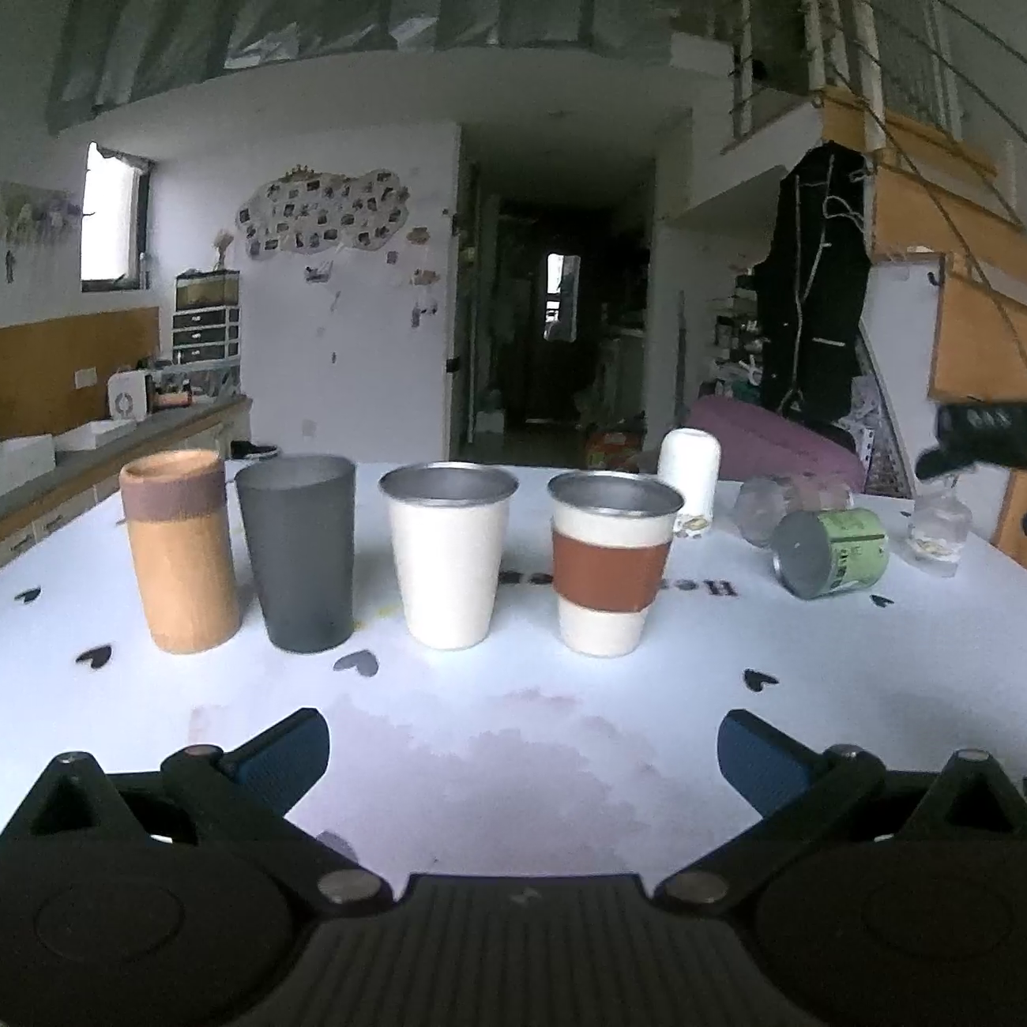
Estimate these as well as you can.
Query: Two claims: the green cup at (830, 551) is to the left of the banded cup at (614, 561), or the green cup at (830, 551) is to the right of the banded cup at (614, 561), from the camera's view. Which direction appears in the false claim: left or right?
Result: left
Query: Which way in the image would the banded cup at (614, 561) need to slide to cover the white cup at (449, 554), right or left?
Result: left
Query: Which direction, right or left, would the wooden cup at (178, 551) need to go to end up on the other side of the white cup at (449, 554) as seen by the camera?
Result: right
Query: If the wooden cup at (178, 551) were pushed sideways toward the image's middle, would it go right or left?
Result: right
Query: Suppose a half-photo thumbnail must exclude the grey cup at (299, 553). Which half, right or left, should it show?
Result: right
